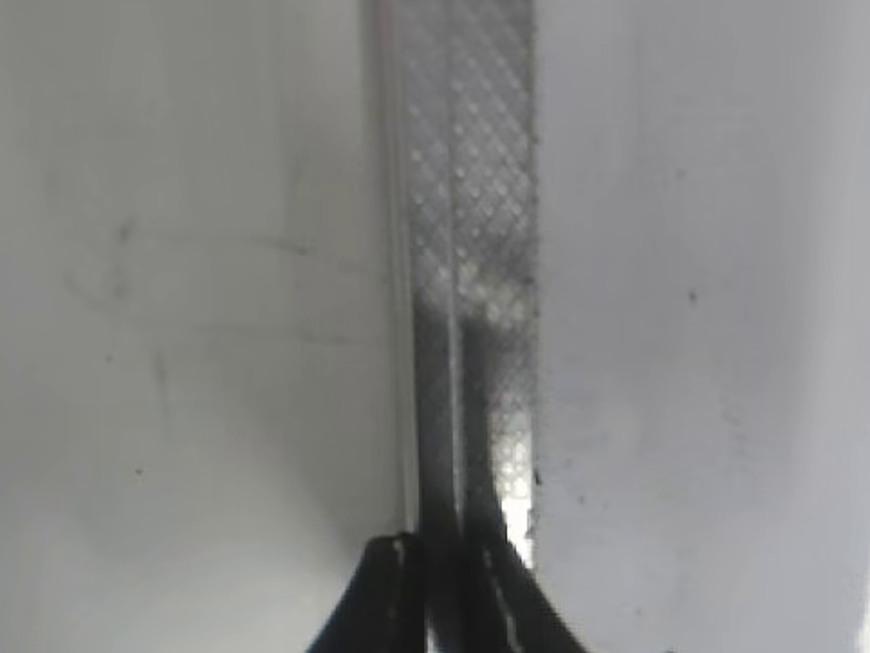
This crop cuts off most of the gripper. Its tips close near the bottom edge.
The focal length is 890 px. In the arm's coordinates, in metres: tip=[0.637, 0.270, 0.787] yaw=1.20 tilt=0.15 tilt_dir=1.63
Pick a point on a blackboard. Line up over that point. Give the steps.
Blackboard: at (699, 329)
Where the gripper would land: (423, 608)
Error right in the image ≈ 0.036 m
Error up in the image ≈ 0.041 m
Image right, in the arm's axes = (cos(yaw), sin(yaw)) = (cos(1.20), sin(1.20)) = (0.362, 0.932)
Image up, in the arm's axes = (-sin(yaw), cos(yaw)) = (-0.932, 0.362)
Move = error right × image right + error up × image up = 0.036 × (0.362, 0.932) + 0.041 × (-0.932, 0.362) = (-0.025, 0.048) m
Target = tip + move = (0.637, 0.270) + (-0.025, 0.048) = (0.612, 0.318) m
Distance to move = √((-0.025)² + 0.048²) = 0.054 m
Lined up before moving (within 0.02 m)? 0.054 ≥ 0.02, so no
